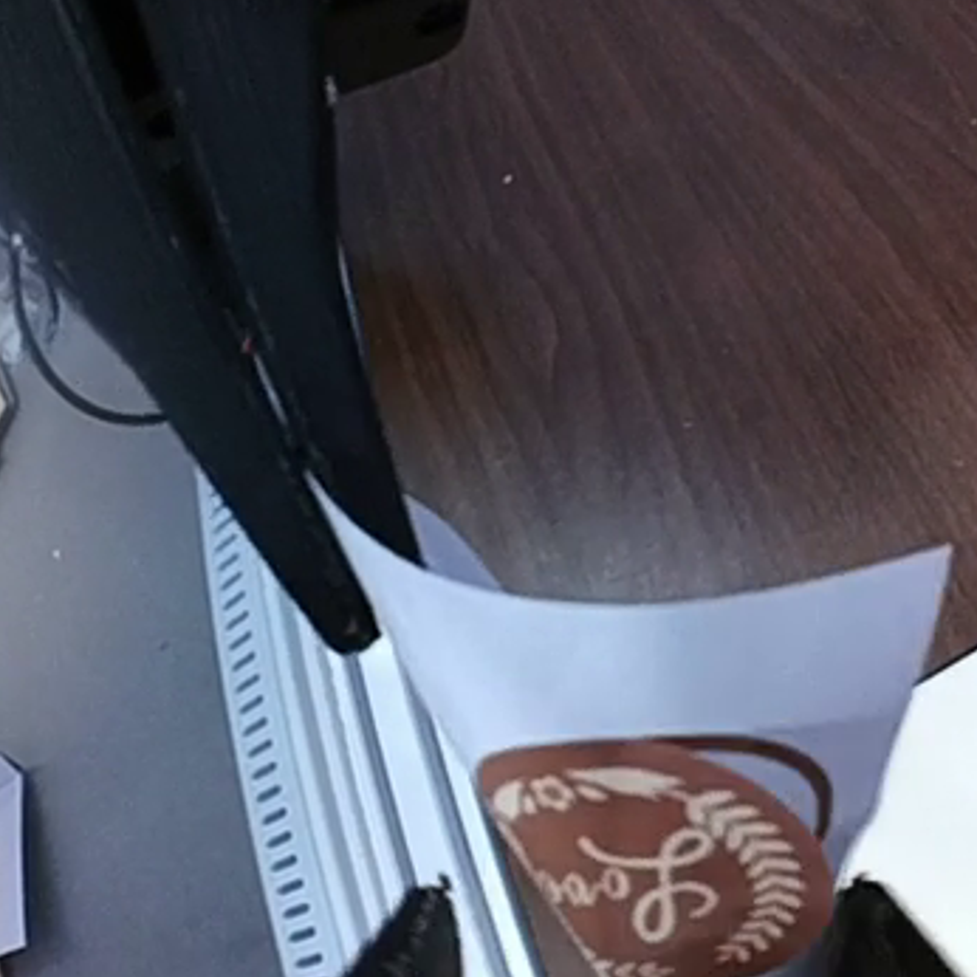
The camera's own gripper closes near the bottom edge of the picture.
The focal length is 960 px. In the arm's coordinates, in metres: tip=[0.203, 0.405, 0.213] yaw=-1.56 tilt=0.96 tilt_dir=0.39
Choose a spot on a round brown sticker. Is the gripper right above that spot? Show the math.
Round brown sticker: pixel (653, 868)
Spot straight below the gripper: (964, 868)
Gap right in the image ~ 0.018 m, ignoring height (the point only appears left of the landing spot because of the viewpoint)
Gap up in the image ~ 0.008 m
Image right, in the arm's axes = (cos(yaw), sin(yaw)) = (cos(-1.56), sin(-1.56)) = (0.011, -1.000)
Image up, in the arm's axes = (-sin(yaw), cos(yaw)) = (1.000, 0.011)
Move = gap right * image right + gap up * image up = 0.018 * (0.011, -1.000) + 0.008 * (1.000, 0.011) = (0.008, -0.018) m
Target = tip + move = (0.203, 0.405) + (0.008, -0.018) = (0.211, 0.387) m
Distance to move = sqrt(0.008**2 + (-0.018)**2) = 0.01970 m
Lined up (within 0.02 m)? 0.01970 < 0.02, so yes
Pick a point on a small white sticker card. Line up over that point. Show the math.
Small white sticker card: pixel (648, 656)
Spot straight below the gripper: (964, 868)
Gap right in the image ~ 0.023 m, ignoring height (the point only appears left of the landing spot because of the viewpoint)
Gap up in the image ~ 0.021 m
Image right, in the arm's axes = (cos(yaw), sin(yaw)) = (cos(-1.56), sin(-1.56)) = (0.011, -1.000)
Image up, in the arm's axes = (-sin(yaw), cos(yaw)) = (1.000, 0.011)
Move = gap right * image right + gap up * image up = 0.023 * (0.011, -1.000) + 0.021 * (1.000, 0.011) = (0.021, -0.023) m
Target = tip + move = (0.203, 0.405) + (0.021, -0.023) = (0.224, 0.382) m
Distance to move = sqrt(0.021**2 + (-0.023)**2) = 0.031 m
Lined up to begin with (within 0.02 m)? 0.031 >= 0.02, so no
